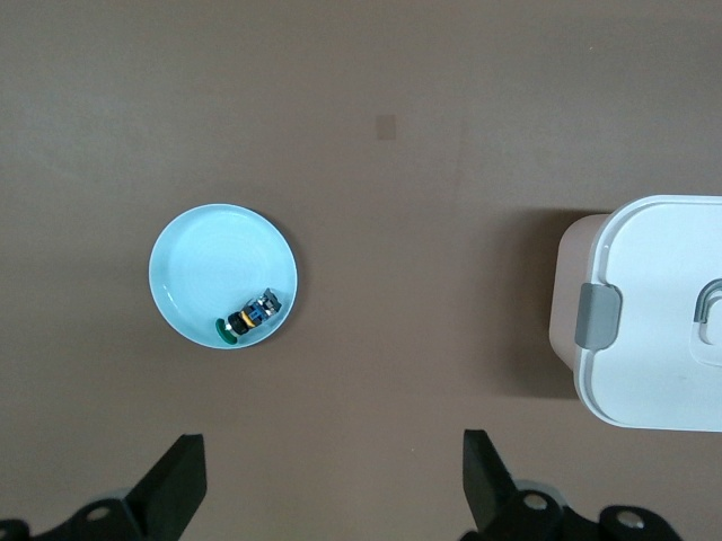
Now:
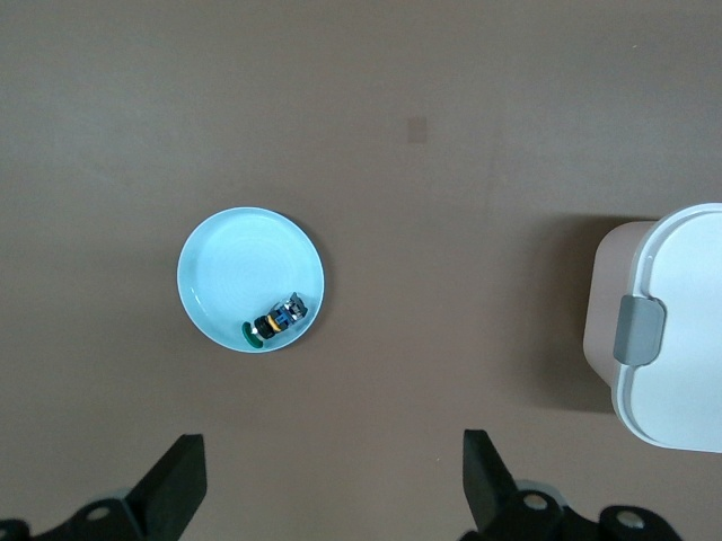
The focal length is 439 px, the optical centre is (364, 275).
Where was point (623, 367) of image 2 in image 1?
[584, 352]
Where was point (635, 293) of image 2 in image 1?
[593, 281]
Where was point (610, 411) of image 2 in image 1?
[573, 396]
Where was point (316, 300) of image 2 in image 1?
[289, 295]
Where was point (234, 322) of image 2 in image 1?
[207, 319]
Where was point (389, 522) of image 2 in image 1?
[366, 512]
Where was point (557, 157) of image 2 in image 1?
[521, 153]
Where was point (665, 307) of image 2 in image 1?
[620, 293]
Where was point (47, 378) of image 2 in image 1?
[13, 381]
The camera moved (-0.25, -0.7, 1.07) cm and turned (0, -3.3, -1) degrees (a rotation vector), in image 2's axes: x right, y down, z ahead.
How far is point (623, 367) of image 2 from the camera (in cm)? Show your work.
Match in image 1: (584, 352)
Lens distortion: small
Without the rotation = (584, 352) rotated by (0, 3.3, 1) degrees = (615, 359)
Disparity in x = 615 − 623 = -8 px, too small to triangulate
Depth ≈ 41.2 cm
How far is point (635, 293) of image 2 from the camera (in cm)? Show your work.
Match in image 1: (593, 281)
Lens distortion: small
Without the rotation = (593, 281) rotated by (0, 3.3, 1) degrees = (626, 286)
Disparity in x = 626 − 635 = -9 px, too small to triangulate
Depth ≈ 39.8 cm
